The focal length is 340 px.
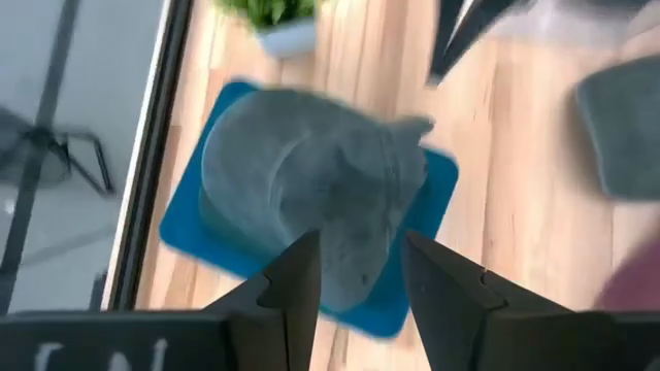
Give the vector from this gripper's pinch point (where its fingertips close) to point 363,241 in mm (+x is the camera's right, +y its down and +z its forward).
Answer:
(17, 27, 183)

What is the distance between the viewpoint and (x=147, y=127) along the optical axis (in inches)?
15.85

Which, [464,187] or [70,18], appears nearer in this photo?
[464,187]

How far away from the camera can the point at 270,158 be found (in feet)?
0.991

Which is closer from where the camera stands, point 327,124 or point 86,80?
point 327,124

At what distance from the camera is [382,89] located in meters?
0.402

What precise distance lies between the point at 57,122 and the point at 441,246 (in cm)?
172.5

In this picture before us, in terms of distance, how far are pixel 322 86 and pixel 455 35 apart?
0.200m

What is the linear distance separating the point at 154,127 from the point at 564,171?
0.486 meters

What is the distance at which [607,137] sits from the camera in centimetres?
34.3

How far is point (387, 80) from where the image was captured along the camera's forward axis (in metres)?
0.403

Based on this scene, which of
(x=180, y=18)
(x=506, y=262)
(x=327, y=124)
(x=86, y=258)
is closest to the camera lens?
(x=327, y=124)

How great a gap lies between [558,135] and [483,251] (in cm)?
16.2

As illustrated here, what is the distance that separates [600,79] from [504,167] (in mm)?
144

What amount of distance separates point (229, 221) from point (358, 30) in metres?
0.278

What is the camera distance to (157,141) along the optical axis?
1.322 feet

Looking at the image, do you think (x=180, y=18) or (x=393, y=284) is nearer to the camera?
(x=393, y=284)

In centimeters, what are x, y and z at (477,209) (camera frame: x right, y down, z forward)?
(16.5, 2.3, 37.9)

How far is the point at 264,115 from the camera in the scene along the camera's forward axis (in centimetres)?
31.3

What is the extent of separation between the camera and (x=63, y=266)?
4.187 ft

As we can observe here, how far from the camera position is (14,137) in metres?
1.042

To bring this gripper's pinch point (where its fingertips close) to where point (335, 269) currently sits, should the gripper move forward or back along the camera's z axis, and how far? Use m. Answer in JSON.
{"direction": "forward", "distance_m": 0.180}

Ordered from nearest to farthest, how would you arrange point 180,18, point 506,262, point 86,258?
1. point 506,262
2. point 180,18
3. point 86,258

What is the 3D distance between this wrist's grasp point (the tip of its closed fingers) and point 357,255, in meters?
0.185

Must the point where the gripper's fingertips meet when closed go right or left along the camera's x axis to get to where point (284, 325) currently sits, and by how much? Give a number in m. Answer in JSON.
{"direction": "left", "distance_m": 0.019}

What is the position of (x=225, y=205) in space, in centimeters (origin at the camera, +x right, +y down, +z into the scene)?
(-11.2, 1.7, 35.0)

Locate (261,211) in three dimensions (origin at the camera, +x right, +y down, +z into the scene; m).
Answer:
(-0.066, 0.021, 0.312)
